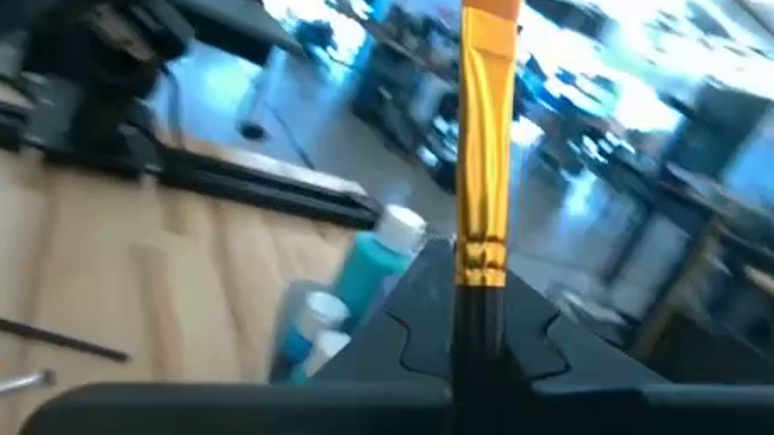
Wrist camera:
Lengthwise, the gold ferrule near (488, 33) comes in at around 1.5 inches.
